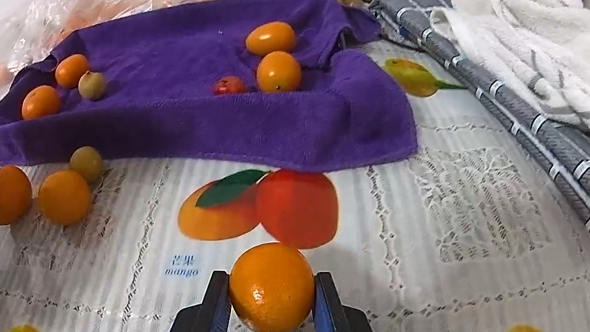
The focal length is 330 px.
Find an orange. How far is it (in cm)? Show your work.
Location: (271, 281)
Opposite edges: (229, 288), (314, 288)
Size in the image = 314 - 229 = 85 px
Real size ~ 2.9 cm
Distance from the camera = focal length * real size / size in the image = 330 * 2.9 / 85 = 11.3 cm
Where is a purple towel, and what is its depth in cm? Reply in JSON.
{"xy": [163, 61], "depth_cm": 28.9}
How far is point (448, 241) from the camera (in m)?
0.143
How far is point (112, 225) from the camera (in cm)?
17.2
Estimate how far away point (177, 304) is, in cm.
13.9
